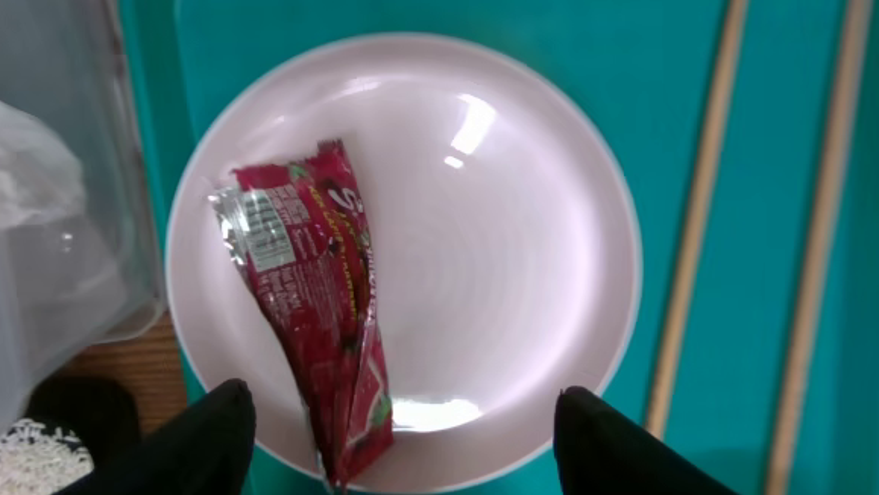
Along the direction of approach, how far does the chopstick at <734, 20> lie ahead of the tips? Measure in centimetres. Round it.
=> 15
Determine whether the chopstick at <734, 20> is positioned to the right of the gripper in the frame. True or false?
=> true
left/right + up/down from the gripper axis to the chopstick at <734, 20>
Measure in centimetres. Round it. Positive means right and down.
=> [14, -6]
